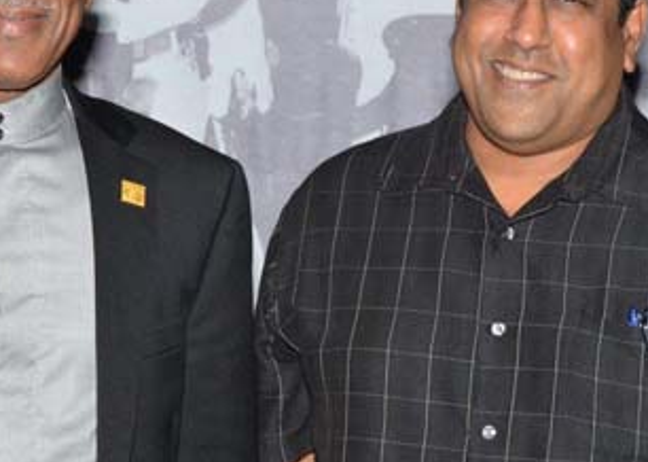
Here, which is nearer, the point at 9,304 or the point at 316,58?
the point at 9,304

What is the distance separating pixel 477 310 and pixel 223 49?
108 centimetres

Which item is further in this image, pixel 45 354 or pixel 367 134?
pixel 367 134

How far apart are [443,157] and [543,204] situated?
0.53 feet

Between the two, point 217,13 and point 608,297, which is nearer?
point 608,297

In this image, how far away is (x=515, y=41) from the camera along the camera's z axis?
1.89m

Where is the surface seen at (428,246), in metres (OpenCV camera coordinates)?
(0.13, 0.02, 2.00)

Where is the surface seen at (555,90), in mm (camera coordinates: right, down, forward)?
(273, -166, 1904)

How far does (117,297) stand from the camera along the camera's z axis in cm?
186

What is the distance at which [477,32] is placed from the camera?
1.93 m

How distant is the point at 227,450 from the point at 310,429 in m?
0.18

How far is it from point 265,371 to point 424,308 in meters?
0.25

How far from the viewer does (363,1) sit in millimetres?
2862

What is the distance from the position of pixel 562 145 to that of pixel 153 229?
0.51 m

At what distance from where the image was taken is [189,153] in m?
2.00

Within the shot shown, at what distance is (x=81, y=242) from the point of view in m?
1.89

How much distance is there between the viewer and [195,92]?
9.45ft

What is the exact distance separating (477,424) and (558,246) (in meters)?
0.23

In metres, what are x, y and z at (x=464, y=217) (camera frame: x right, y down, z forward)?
(0.17, -0.02, 2.00)

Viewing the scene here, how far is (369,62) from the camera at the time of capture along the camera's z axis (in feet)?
9.41

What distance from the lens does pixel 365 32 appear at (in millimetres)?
2863
